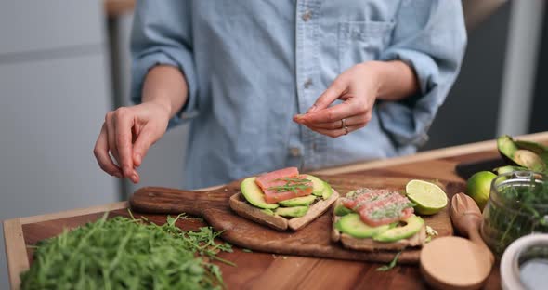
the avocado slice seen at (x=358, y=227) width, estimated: 0.025 meters
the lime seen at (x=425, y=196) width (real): 0.052 meters
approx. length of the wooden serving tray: 0.375 meters
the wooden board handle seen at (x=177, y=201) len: 0.122 meters
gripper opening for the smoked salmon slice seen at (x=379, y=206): 0.041 meters
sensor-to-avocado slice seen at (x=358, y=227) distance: 1.004 meters
